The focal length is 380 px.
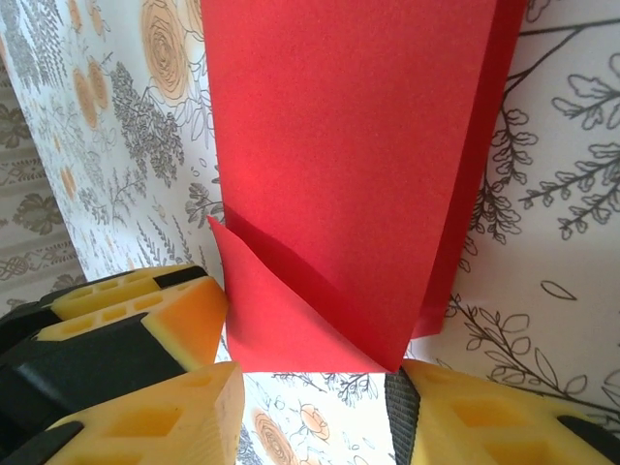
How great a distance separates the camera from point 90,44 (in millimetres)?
213

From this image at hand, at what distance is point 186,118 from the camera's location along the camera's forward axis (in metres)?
0.153

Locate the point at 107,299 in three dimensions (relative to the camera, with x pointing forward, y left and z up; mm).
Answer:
(158, 87, -29)

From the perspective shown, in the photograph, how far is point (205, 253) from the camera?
18.3 cm

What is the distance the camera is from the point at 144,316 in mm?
123

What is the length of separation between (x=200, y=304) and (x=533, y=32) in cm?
12.7

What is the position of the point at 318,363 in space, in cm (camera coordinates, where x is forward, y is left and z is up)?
(11.8, -0.2, -4.1)

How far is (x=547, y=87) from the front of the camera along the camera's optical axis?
58 mm

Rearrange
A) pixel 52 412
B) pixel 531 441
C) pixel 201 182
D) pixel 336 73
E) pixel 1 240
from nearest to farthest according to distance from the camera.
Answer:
pixel 531 441
pixel 336 73
pixel 52 412
pixel 201 182
pixel 1 240

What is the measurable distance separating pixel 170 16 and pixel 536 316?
0.149 m

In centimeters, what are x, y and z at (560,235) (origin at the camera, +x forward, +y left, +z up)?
(6.4, -4.2, -0.1)

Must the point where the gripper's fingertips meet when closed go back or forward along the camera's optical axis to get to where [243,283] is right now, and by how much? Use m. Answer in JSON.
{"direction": "forward", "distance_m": 0.046}

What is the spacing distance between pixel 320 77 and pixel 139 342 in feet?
0.316

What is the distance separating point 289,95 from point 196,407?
7.5 centimetres

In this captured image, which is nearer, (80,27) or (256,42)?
(256,42)

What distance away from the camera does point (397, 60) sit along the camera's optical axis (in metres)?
0.072

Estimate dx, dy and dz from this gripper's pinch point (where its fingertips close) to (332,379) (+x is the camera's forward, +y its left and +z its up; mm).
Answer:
(40, -6, -16)

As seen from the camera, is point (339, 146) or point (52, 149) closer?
point (339, 146)

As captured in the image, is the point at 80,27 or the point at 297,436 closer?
the point at 297,436

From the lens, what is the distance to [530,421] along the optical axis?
0.061 m

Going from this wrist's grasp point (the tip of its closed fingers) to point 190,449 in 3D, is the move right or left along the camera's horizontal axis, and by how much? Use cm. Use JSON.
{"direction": "left", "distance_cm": 1.9}

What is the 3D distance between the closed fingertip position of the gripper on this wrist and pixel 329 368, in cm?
2.2

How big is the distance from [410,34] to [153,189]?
7.01 inches

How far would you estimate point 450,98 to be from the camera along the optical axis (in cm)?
6.7

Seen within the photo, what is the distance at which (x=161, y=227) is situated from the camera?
0.727ft

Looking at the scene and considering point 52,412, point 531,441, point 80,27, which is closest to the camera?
point 531,441
